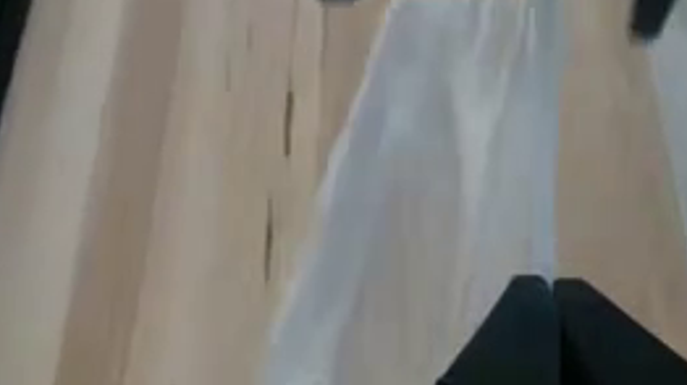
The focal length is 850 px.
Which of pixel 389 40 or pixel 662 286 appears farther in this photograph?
pixel 389 40

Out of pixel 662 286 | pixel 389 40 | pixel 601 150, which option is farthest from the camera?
pixel 389 40

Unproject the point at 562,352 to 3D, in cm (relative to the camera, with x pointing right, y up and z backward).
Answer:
(2.2, -1.6, -8.2)

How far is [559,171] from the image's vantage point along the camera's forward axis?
217 millimetres

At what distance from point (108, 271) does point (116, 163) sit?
4.1cm

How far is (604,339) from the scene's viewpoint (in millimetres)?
82

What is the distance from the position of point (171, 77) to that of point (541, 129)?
14.4 centimetres

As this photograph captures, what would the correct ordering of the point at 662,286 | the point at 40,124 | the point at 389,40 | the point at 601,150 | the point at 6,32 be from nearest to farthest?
the point at 662,286, the point at 601,150, the point at 389,40, the point at 40,124, the point at 6,32

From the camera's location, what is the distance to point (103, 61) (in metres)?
0.335

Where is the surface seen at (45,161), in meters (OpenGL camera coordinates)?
(-0.105, 0.012, -0.326)

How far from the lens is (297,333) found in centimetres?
23.7

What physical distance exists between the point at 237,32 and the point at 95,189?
72 mm

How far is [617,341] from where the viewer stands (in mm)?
81

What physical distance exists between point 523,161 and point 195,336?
107 millimetres

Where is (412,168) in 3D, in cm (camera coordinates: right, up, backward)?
(2.0, 0.7, -24.1)

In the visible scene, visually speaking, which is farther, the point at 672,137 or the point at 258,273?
the point at 258,273

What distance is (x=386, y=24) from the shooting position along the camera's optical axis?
10.67 inches

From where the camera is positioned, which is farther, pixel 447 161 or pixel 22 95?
pixel 22 95

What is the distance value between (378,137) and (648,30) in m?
0.139

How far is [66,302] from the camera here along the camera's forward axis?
11.32 inches

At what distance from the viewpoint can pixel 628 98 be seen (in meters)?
0.216

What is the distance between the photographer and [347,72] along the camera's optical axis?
270mm

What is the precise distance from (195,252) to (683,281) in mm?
146
